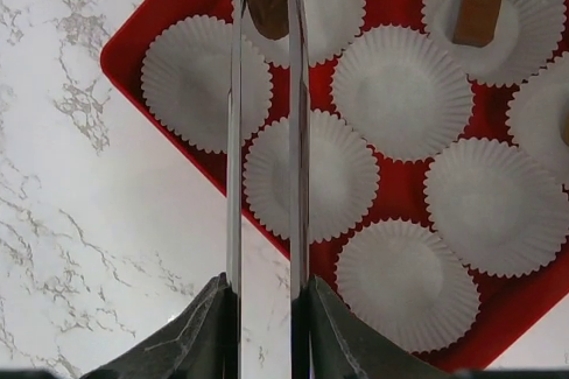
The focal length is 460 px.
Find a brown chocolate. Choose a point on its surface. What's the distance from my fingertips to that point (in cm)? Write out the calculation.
Where the fingertips would meet: at (267, 288), depth ≈ 14.9 cm
Brown chocolate: at (476, 20), depth ≈ 24.5 cm
Forward = object depth - fingertip depth = 24.5 - 14.9 = 9.6 cm
Right of the fingertips ≈ 11.2 cm
Down from the fingertips ≈ -13.1 cm
Total distance = √(forward² + right² + down²) = √(9.6² + 11.2² + (-13.1)²) = 19.7 cm
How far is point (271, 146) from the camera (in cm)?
25.8
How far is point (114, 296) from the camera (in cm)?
30.0
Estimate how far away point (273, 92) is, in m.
0.260
